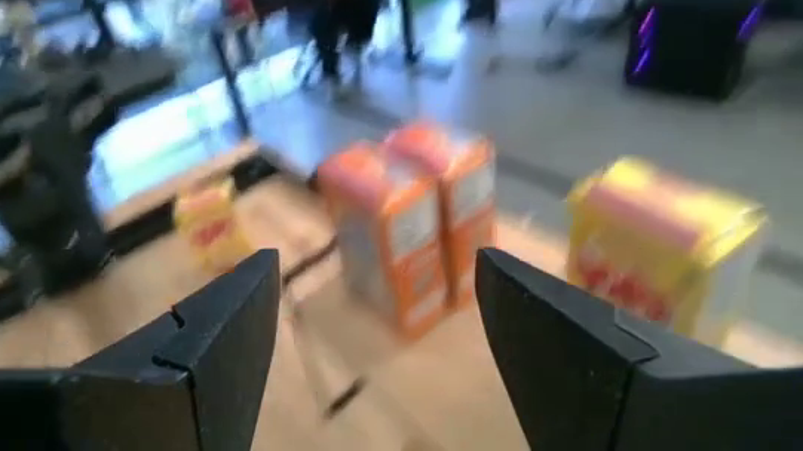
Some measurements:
hey which is further back, the orange box seen at (380, 196) or the yellow box seen at (667, 235)
[A] the yellow box
[B] the orange box
B
How long does the orange box seen at (380, 196) measure from end to end?
[A] 0.14 metres
[B] 0.21 metres
A
